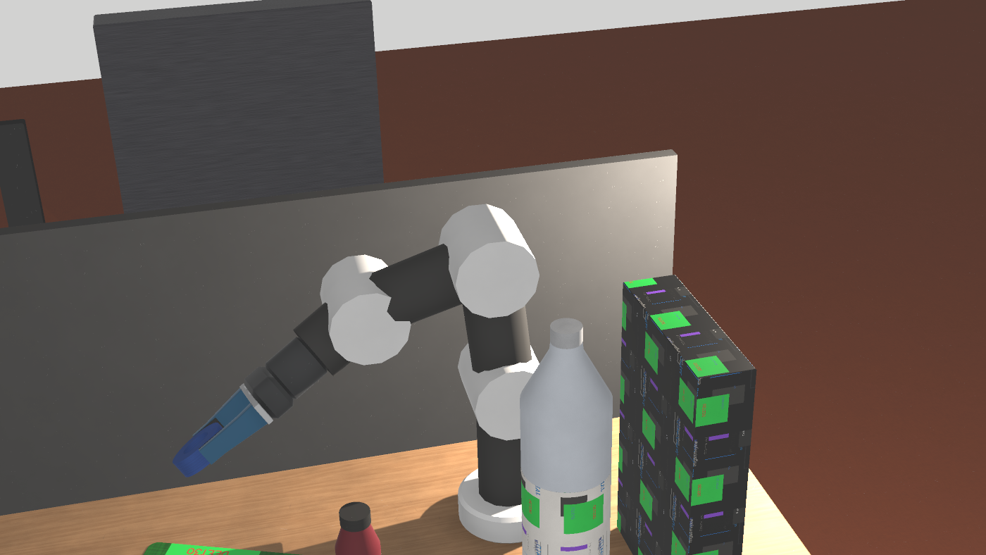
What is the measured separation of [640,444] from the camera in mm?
1327

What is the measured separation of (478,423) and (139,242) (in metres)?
0.48

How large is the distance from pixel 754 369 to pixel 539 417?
0.20m

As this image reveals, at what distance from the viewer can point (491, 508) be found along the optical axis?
56.18 inches

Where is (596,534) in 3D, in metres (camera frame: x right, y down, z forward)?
(0.101, 0.250, 1.284)

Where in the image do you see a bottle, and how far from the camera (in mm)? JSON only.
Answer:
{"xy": [565, 451], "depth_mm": 1226}

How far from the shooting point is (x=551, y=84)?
5.23 m

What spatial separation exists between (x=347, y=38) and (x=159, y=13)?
0.49 meters

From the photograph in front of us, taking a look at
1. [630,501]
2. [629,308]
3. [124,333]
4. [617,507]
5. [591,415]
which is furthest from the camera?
[124,333]

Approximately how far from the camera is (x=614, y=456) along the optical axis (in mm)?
1567

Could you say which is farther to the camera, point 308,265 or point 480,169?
point 480,169

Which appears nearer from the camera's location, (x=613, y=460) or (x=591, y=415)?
(x=591, y=415)

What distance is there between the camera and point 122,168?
3.57 m

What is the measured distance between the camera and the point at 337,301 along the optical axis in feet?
4.41

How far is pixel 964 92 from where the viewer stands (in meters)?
5.04

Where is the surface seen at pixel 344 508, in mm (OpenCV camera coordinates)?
(-142, 222, 1269)

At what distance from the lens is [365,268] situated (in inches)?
54.29

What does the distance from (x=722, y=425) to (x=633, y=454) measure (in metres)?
0.20
